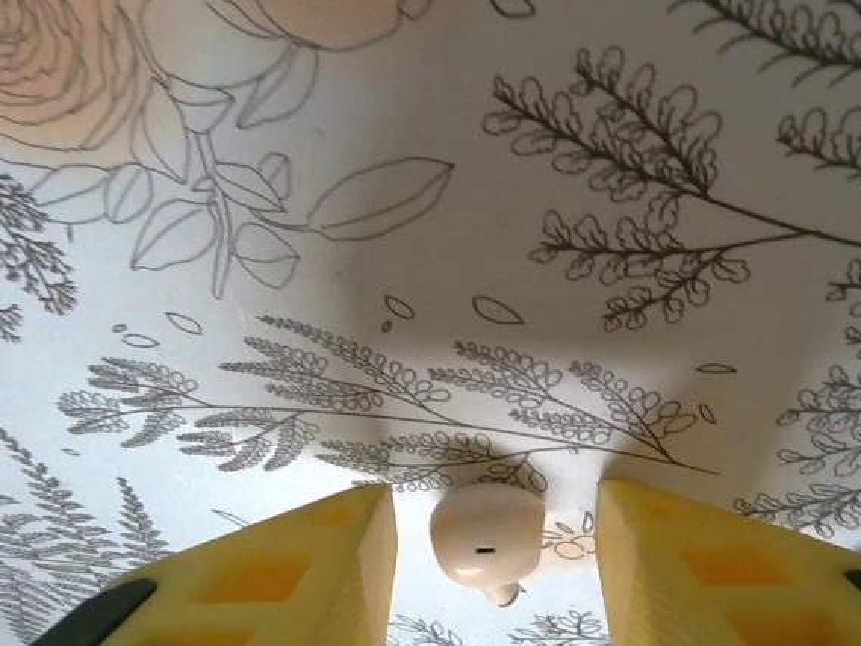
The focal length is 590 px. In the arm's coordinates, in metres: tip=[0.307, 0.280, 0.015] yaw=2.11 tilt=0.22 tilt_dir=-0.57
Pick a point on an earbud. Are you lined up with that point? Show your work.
Earbud: pixel (486, 525)
Spot straight below the gripper: (496, 509)
Gap right in the image ≈ -0.001 m
Gap up in the image ≈ -0.001 m
Image right, in the arm's axes = (cos(yaw), sin(yaw)) = (cos(2.11), sin(2.11)) = (-0.513, 0.858)
Image up, in the arm's axes = (-sin(yaw), cos(yaw)) = (-0.858, -0.513)
Move = gap right * image right + gap up * image up = -0.001 * (-0.513, 0.858) + (-0.001) * (-0.858, -0.513) = (0.001, 0.000) m
New position = tip + move = (0.307, 0.280) + (0.001, 0.000) = (0.308, 0.280) m
Length of the move = sqrt(0.001^2 + 0.000^2) = 0.001 m
Lined up (within 0.02 m)? 0.001 < 0.02, so yes
